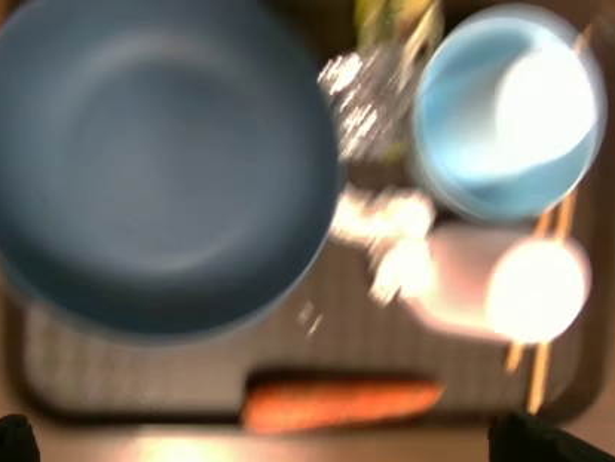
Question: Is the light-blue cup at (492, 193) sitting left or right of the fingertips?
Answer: right

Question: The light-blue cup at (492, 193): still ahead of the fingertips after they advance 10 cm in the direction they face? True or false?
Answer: true

